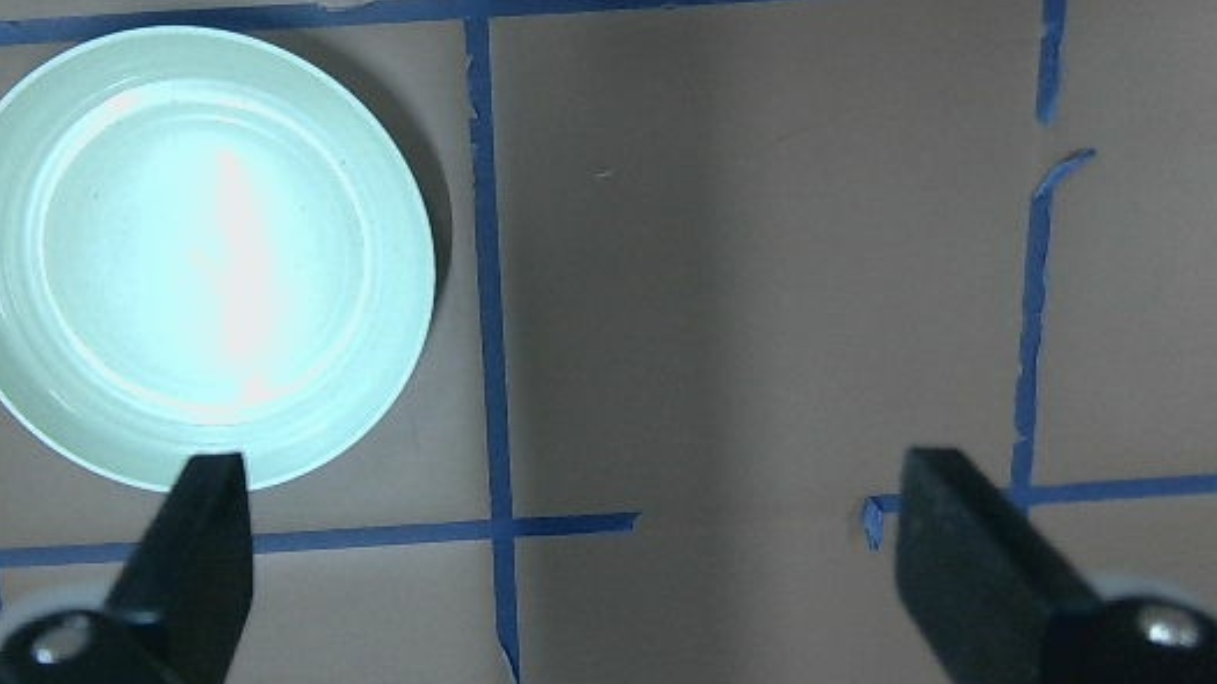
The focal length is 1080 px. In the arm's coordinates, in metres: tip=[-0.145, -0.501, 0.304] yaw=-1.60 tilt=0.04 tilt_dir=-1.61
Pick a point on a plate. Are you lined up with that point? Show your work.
Plate: at (188, 244)
Going straight down, the gripper lands at: (510, 160)
Gap right in the picture ~ -0.136 m
Gap up in the picture ~ -0.032 m
Picture right, in the arm's axes = (cos(yaw), sin(yaw)) = (cos(-1.60), sin(-1.60)) = (-0.029, -1.000)
Picture up, in the arm's axes = (-sin(yaw), cos(yaw)) = (1.000, -0.029)
Move = gap right * picture right + gap up * picture up = -0.136 * (-0.029, -1.000) + (-0.032) * (1.000, -0.029) = (-0.028, 0.137) m
New position = tip + move = (-0.145, -0.501) + (-0.028, 0.137) = (-0.173, -0.364) m
Distance to move = sqrt((-0.028)**2 + 0.137**2) = 0.140 m
Lined up (within 0.02 m)? 0.140 >= 0.02, so no
